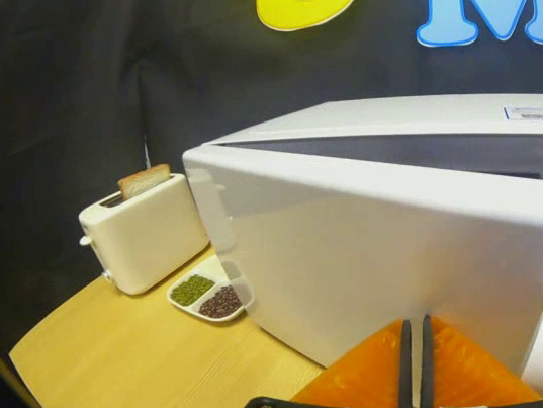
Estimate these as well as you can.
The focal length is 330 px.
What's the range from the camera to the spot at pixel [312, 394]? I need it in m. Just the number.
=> 0.089
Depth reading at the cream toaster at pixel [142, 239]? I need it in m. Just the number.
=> 0.527
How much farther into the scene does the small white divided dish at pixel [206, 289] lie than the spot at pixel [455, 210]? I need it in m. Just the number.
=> 0.406
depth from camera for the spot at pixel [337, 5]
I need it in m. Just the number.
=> 0.571
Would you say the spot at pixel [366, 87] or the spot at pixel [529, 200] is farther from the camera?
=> spot at pixel [366, 87]
